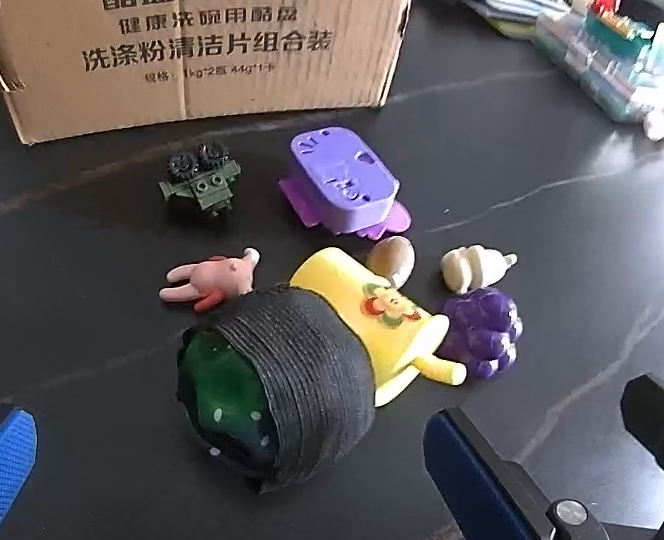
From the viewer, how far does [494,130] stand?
0.314 meters

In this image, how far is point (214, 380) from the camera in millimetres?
123

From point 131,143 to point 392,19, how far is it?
169mm

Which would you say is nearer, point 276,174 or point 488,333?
point 488,333

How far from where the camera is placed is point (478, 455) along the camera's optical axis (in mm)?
91

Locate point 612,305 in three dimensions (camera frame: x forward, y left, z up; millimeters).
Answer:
(239, -168, -20)

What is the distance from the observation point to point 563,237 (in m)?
0.263

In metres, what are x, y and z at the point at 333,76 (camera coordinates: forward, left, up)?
(0.267, -0.005, 0.116)

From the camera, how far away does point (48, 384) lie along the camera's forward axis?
0.160 metres

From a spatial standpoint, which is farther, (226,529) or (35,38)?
(35,38)

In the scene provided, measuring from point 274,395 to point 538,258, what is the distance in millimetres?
192

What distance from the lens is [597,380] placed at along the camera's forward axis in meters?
0.209

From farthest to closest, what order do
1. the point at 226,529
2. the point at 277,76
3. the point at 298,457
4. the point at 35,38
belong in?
the point at 277,76 > the point at 35,38 > the point at 226,529 > the point at 298,457

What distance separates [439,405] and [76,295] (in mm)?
166

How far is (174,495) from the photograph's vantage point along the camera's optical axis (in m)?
0.148

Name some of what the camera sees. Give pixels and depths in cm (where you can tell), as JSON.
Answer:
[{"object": "black band", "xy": [287, 400]}, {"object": "cream toy", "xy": [473, 268], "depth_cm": 21.3}, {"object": "purple block", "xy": [340, 181], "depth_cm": 21.4}, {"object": "dark green vehicle", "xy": [200, 185], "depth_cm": 20.7}, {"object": "open cardboard box", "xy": [185, 0], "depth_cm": 19.5}, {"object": "yellow cup", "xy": [370, 318], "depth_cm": 16.5}]

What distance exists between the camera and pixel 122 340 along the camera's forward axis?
17.8 centimetres

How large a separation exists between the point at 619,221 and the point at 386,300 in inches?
8.85
